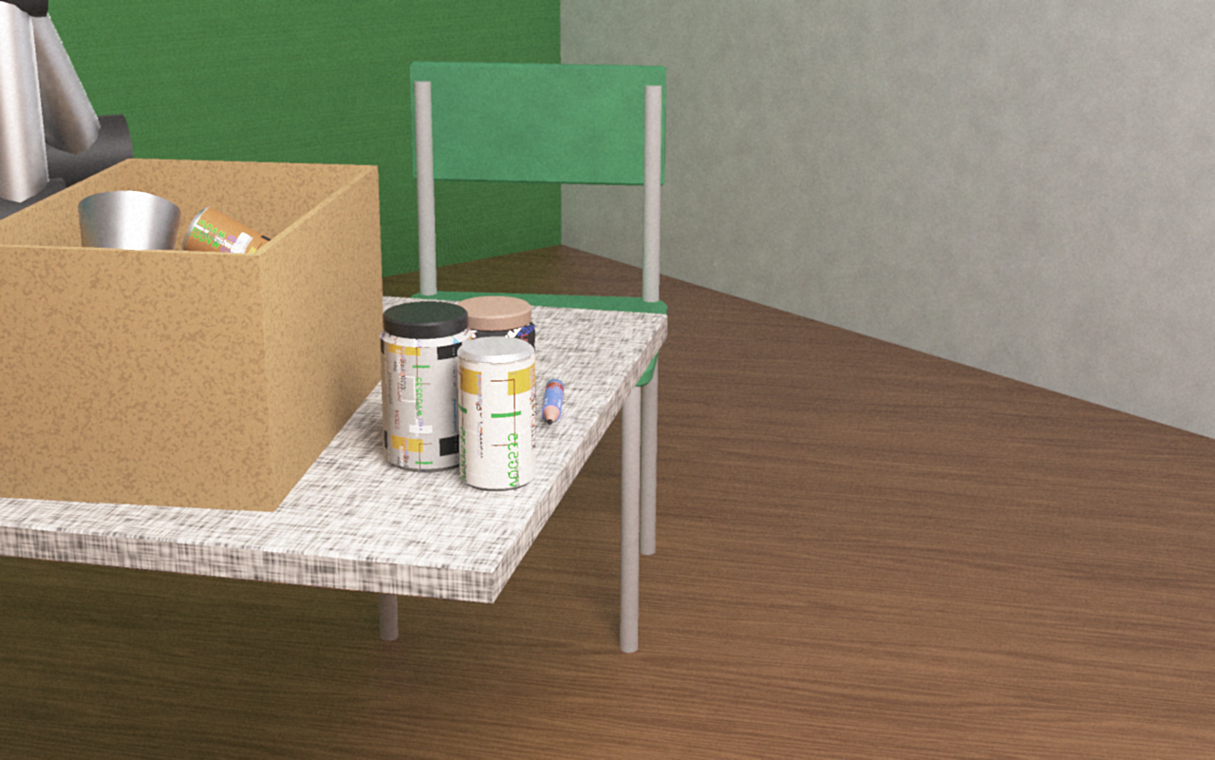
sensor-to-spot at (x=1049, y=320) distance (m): 3.94
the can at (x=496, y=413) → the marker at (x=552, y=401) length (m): 0.20
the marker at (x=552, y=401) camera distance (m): 1.68
